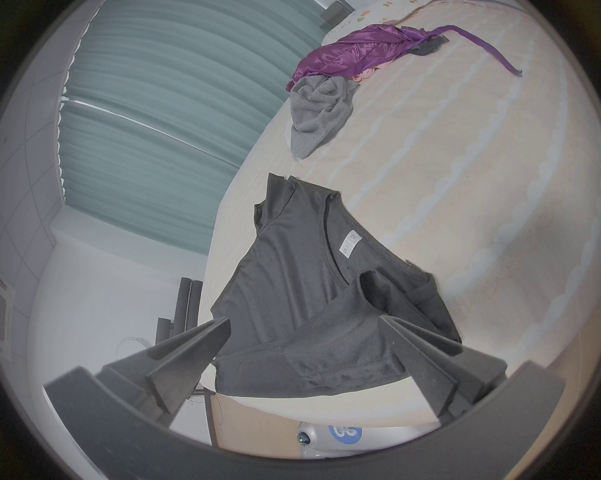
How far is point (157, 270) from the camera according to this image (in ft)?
6.119

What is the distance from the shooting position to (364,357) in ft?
0.436

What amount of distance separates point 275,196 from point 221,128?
4.595 feet

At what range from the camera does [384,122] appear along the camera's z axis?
0.676 feet

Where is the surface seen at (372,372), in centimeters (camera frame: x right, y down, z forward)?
(6.9, 12.7, 12.0)

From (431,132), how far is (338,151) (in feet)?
0.534

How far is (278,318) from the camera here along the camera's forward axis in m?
0.257

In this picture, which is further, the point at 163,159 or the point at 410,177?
the point at 163,159

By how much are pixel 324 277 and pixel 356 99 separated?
15.16 inches

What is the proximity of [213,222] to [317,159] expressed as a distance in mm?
2115

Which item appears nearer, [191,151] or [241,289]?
[241,289]

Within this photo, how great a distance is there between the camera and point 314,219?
265mm

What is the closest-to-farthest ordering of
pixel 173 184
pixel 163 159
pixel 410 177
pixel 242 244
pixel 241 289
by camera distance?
1. pixel 410 177
2. pixel 241 289
3. pixel 242 244
4. pixel 163 159
5. pixel 173 184

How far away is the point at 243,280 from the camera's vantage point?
1.349 ft

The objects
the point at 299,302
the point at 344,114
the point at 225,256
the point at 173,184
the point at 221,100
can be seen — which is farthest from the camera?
the point at 173,184

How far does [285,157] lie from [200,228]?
214.9 centimetres

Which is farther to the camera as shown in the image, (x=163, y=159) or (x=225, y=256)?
(x=163, y=159)

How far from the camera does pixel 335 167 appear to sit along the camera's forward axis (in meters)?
0.268

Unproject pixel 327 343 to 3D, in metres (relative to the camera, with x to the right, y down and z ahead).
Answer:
(0.032, 0.123, 0.171)

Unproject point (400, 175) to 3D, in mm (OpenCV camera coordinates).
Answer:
(122, -78, 170)

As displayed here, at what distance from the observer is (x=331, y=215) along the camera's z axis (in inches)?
9.32

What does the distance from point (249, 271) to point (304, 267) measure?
0.683ft

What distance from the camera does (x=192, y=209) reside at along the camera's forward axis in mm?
1813
